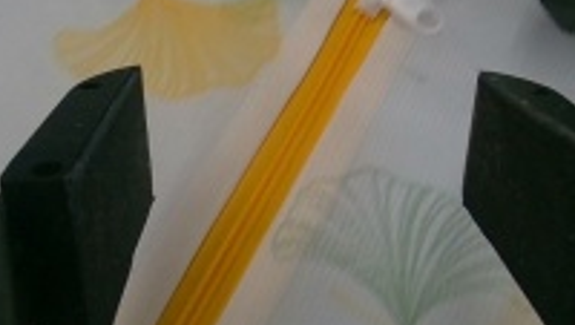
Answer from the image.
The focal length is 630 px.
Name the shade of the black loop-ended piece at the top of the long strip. It's white, not black.
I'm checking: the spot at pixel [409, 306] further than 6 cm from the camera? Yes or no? Yes
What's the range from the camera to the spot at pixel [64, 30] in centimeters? Approximately 15.0 cm
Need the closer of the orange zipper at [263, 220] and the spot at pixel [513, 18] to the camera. The orange zipper at [263, 220]
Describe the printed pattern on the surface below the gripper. Fan-shaped leaves
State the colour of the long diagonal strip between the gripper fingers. Yellow-orange
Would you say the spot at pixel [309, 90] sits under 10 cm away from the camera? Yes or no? No
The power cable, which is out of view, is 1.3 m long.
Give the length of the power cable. 1.3 m
